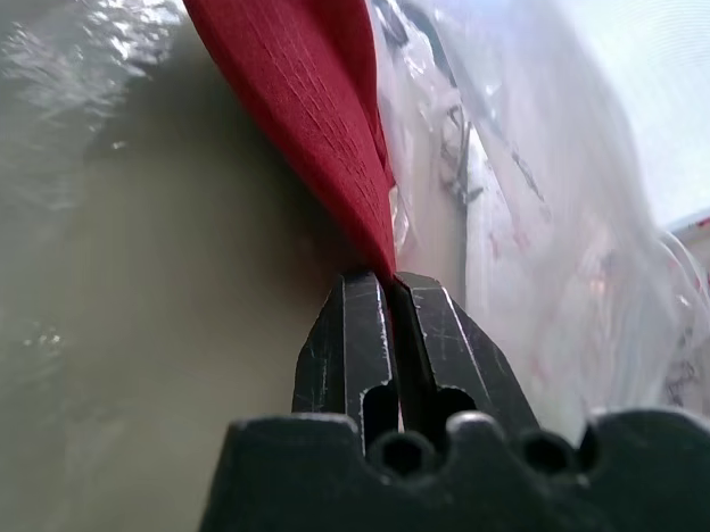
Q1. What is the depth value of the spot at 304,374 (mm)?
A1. The spot at 304,374 sits about 69 millimetres away.

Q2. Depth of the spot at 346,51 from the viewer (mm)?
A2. About 158 millimetres from the camera.

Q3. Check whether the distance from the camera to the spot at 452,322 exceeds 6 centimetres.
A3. yes

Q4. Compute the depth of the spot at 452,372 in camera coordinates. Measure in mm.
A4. The spot at 452,372 sits about 67 millimetres away.

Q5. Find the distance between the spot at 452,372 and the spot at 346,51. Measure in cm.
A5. 13.1 centimetres

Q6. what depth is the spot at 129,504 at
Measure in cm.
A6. Roughly 9.3 centimetres.

